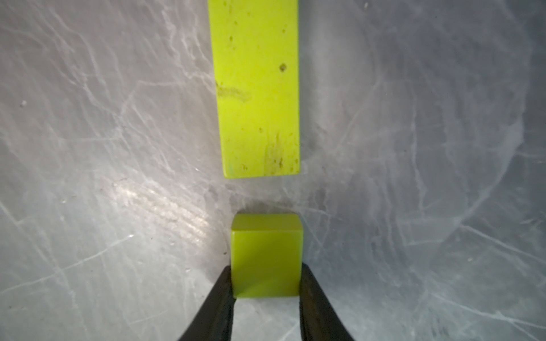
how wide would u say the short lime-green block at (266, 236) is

30 mm

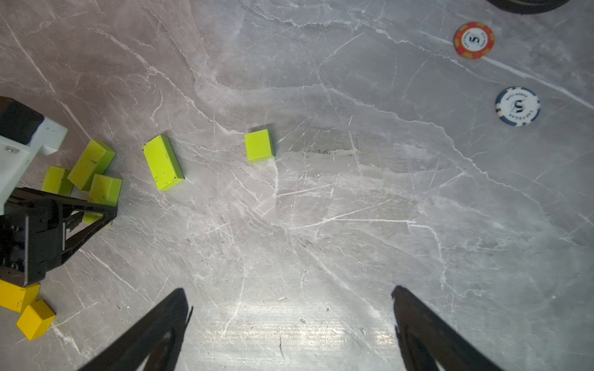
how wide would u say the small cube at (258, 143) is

31 mm

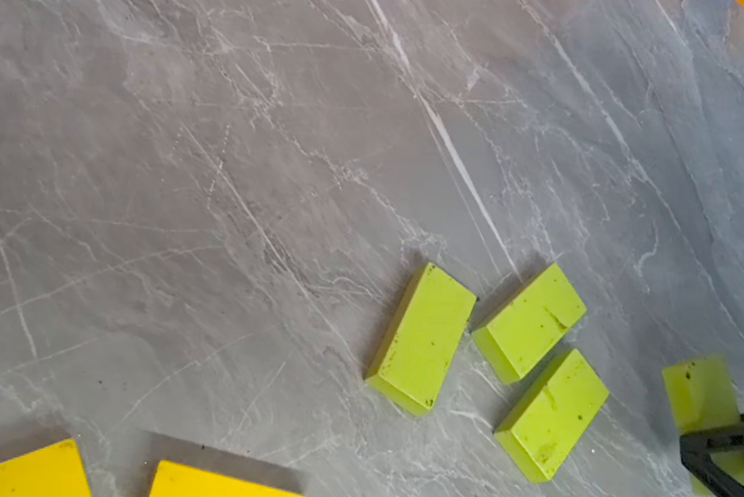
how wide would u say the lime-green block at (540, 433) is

34 mm

